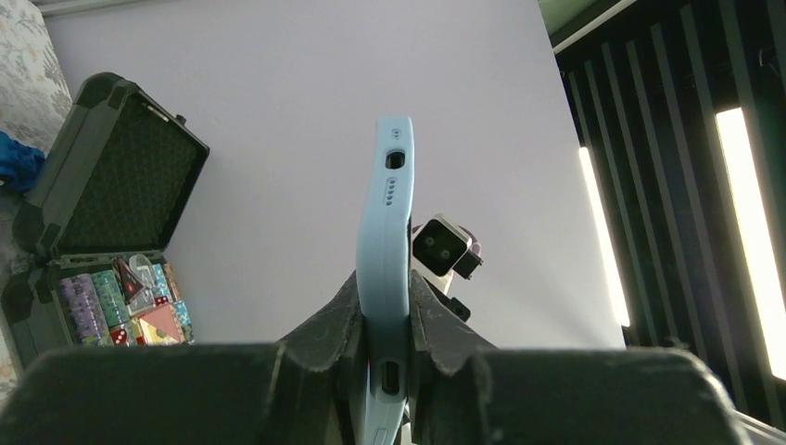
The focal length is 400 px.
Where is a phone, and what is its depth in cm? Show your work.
Position in the image: (383, 257)
Edge pixels: (356, 279), (409, 281)
Size in pixels = sqrt((409 - 356)^2 + (281 - 279)^2) = 53 px
True size ≈ 1.3 cm
Depth = focal length * true size / size in pixels = 400 * 1.3 / 53 = 9.8 cm
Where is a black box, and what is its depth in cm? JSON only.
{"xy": [102, 208], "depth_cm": 50.7}
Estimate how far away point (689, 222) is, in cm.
206.1
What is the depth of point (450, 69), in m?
0.83
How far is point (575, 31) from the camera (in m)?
2.21
